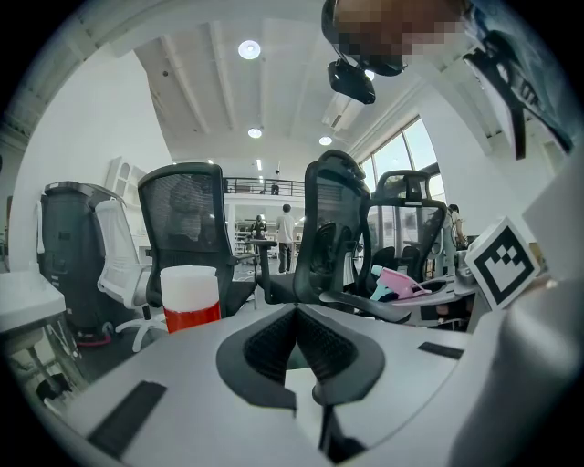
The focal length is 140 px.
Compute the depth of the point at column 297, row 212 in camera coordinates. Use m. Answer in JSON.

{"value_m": 5.463}

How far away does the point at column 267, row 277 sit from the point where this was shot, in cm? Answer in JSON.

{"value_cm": 69.6}

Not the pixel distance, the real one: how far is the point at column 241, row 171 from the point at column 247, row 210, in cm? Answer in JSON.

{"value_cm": 173.2}

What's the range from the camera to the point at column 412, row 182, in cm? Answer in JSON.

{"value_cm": 52.9}

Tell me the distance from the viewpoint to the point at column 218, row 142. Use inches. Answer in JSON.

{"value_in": 182.4}

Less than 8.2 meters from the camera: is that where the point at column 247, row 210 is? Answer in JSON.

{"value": true}

